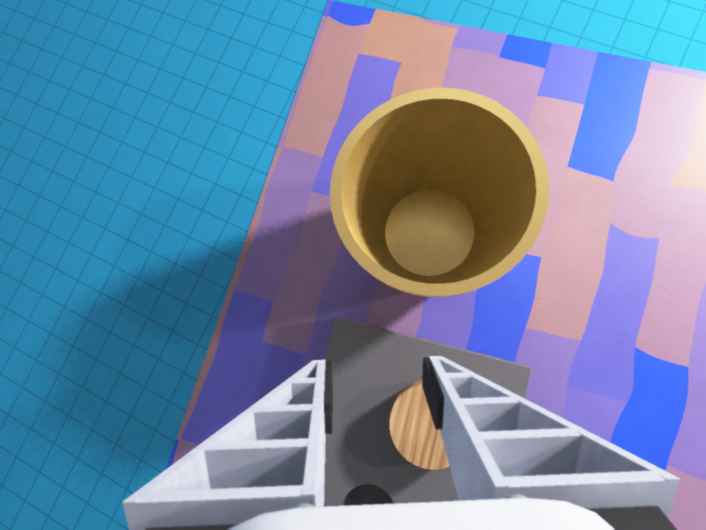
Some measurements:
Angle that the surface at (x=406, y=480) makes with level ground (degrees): 0
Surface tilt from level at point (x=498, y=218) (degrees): 79
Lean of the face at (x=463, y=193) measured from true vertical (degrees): 15
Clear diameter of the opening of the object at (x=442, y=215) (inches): 3.0
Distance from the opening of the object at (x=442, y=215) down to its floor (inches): 3.2
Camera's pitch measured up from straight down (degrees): 11
